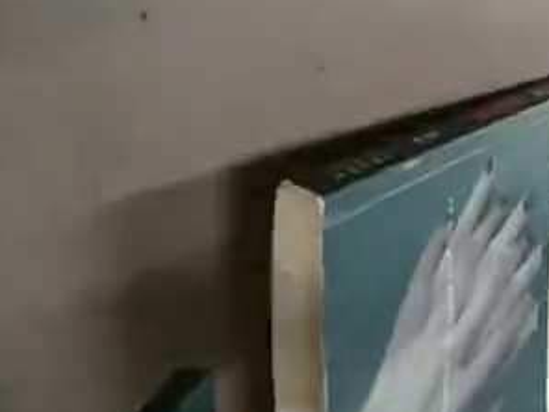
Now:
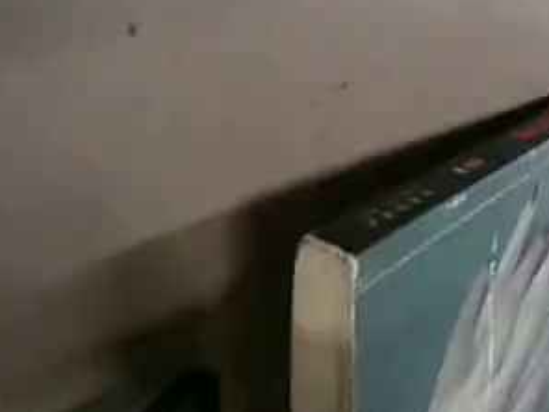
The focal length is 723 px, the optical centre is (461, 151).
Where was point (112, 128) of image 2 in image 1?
[126, 94]
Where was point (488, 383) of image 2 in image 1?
[448, 329]
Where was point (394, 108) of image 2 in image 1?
[365, 90]
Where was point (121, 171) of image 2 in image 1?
[133, 130]
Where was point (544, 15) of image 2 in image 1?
[505, 14]
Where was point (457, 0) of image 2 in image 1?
out of view
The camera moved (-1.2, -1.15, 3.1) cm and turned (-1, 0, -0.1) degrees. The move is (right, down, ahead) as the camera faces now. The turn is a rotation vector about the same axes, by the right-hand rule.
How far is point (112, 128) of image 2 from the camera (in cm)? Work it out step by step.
In image 1: (126, 94)
Lens distortion: small
Corrected for the turn = (126, 94) rotated by (1, 0, 0.1) degrees = (126, 81)
Shift in y = 81 - 128 = -47 px
Pixels from centre = 81 - 151 = -70 px
Depth = (focal length · move down - pixels from centre · move ahead) / shift = (723 · (-1.15) - (-70) · 3.1) / (-47) = (-831.45 - (-217)) / (-47) = -614.45 / (-47) = 13.1 cm
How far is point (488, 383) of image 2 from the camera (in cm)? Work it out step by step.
In image 1: (448, 329)
Lens distortion: small
Corrected for the turn = (448, 329) rotated by (1, 0, 0.1) degrees = (448, 316)
Shift in y = 316 - 383 = -67 px
Pixels from centre = 316 - 151 = 165 px
Depth = (focal length · move down - pixels from centre · move ahead) / shift = (723 · (-1.15) - 165 · 3.1) / (-67) = (-831.45 - 511.5) / (-67) = -1342.95 / (-67) = 20.0 cm
